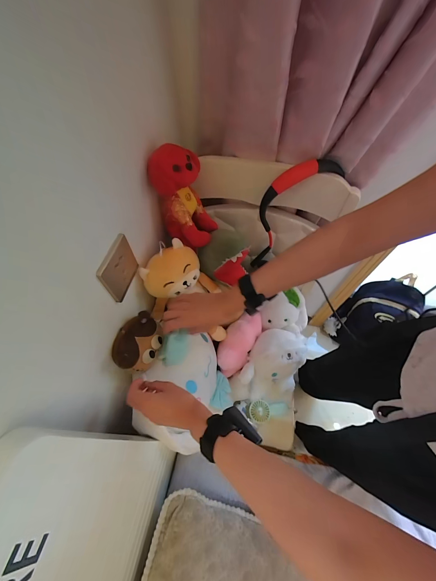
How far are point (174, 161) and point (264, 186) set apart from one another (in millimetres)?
215

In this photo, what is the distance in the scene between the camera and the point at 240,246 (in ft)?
1.659

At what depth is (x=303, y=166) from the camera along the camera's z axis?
1.569 ft

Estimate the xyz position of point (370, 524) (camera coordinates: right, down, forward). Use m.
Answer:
(0.130, 0.199, 0.209)

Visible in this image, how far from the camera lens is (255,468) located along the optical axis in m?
0.275

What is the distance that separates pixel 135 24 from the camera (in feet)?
1.792

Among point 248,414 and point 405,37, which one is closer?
point 405,37

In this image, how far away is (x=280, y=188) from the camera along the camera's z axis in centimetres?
50.3

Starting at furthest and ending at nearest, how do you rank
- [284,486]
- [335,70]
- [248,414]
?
[248,414], [335,70], [284,486]

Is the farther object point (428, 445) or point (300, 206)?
point (300, 206)

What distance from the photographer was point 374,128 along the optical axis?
16.09 inches

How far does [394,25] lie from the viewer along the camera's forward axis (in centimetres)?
30.7

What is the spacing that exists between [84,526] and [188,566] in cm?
19.3

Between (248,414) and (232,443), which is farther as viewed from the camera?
(248,414)

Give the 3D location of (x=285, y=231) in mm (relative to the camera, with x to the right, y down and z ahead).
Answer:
(170, -149, 618)

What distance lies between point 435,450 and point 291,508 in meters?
0.222

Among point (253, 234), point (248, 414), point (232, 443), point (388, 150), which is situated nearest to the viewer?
point (232, 443)

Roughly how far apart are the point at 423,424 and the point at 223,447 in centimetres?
26.0

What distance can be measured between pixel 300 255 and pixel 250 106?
0.286 meters

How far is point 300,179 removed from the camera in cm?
49.2

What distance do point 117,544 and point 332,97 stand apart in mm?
846

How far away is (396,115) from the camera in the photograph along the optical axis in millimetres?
382

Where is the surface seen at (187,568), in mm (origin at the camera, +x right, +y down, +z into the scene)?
(-53, 473, 419)
